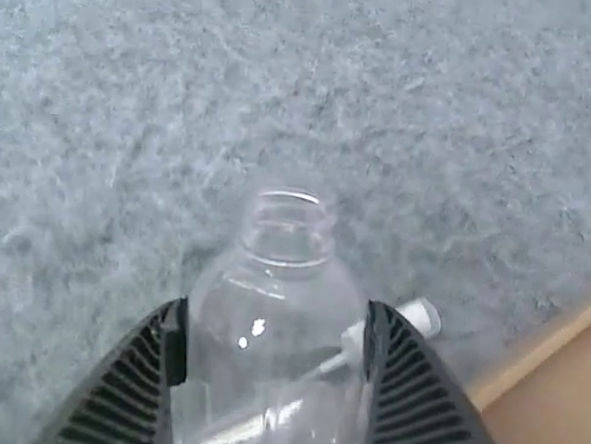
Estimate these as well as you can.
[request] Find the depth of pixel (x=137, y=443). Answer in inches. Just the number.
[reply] 4
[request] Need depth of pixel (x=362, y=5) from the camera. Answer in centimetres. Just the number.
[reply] 32
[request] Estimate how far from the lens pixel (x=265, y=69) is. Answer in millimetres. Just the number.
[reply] 284
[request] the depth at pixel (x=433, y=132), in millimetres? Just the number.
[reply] 284
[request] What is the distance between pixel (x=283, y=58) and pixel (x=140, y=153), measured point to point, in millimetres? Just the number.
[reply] 93
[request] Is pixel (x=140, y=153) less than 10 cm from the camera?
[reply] no
